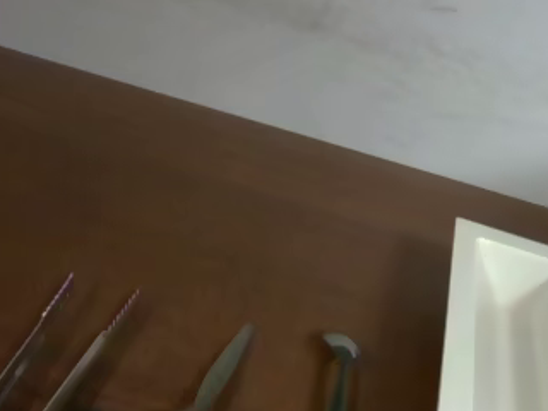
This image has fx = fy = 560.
Prompt: Which of these two is further from the camera: the spot at <202, 69>, the spot at <405, 410>?
Response: the spot at <202, 69>

Prompt: Looking at this photo, is the spot at <466, 346> farther from the camera than the spot at <41, 237>? (yes/no)
Response: no

Prompt: what's the gap in depth from the spot at <29, 387> to the spot at <214, 26>
Response: 0.315m

Prompt: Please report the distance between the lens and the spot at <540, 245>.
Response: 0.403m

